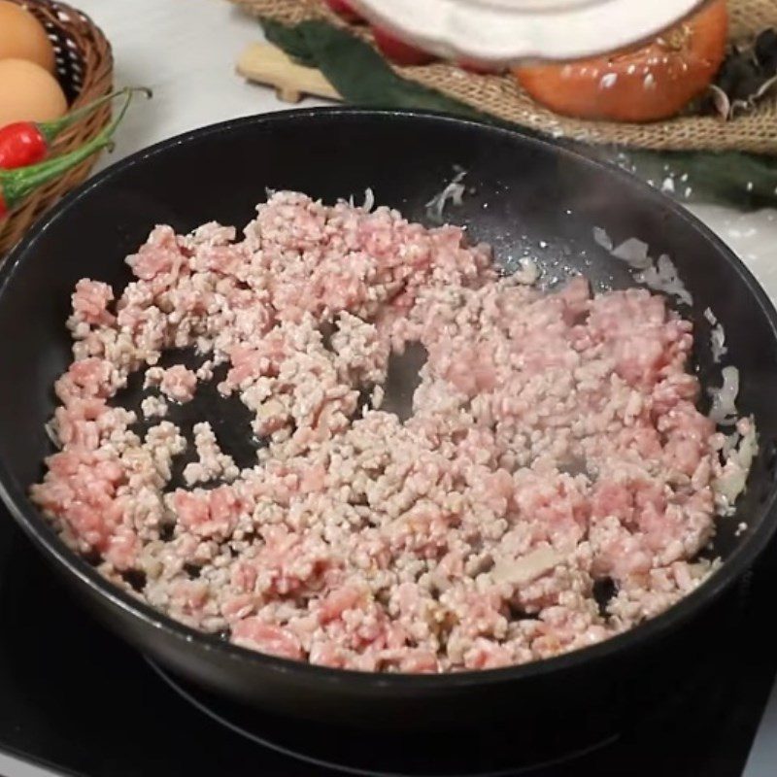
distance between the wooden handle at (283, 74) and the chopped onion piece at (726, 397) - 10 inches.
larger in reality the pink raw minced meat or the chopped onion piece at (726, 397) - The pink raw minced meat.
depth reading for the chopped onion piece at (726, 397) - 25 inches.
